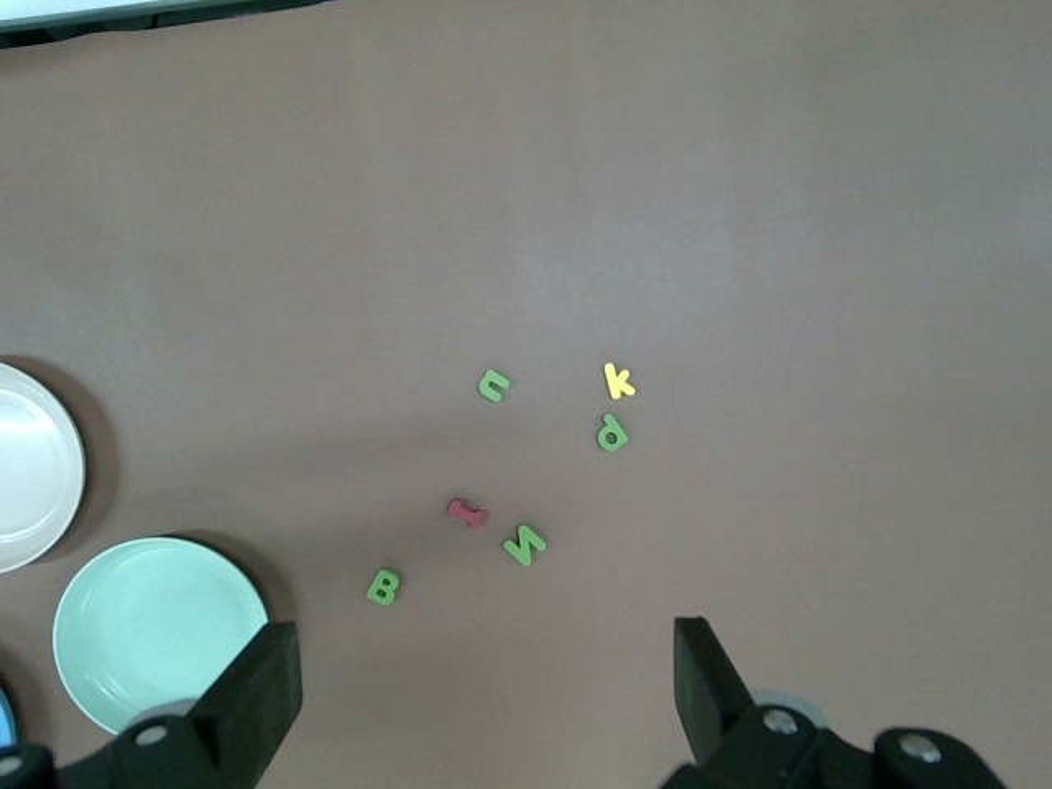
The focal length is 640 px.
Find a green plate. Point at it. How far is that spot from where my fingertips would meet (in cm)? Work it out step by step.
Where the fingertips would meet: at (487, 628), depth ≈ 16.4 cm
Green plate: at (158, 612), depth ≈ 59.8 cm
Forward = object depth − fingertip depth = 59.8 − 16.4 = 43.4 cm
Right of the fingertips ≈ -34.1 cm
Down from the fingertips ≈ 14.4 cm
Total distance = √(forward² + right² + down²) = √(43.4² + (-34.1)² + 14.4²) = 57.0 cm
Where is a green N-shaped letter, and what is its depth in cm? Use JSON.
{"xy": [531, 541], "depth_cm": 59.7}
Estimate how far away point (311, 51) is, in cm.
56.6
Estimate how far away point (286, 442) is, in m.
0.59
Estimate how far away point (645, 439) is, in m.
0.59
